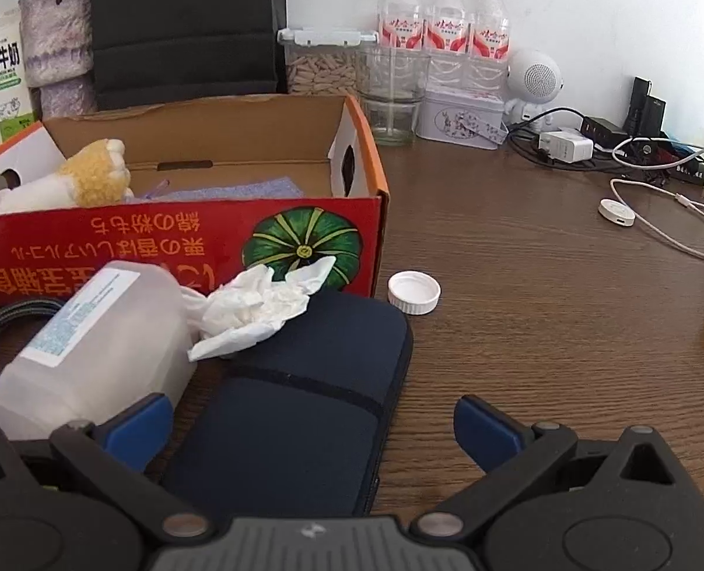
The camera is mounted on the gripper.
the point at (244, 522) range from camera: 2.1 inches
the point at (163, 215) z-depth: 7.6 inches
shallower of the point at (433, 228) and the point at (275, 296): the point at (275, 296)
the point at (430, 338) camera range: 9.0 inches
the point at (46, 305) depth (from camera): 8.2 inches
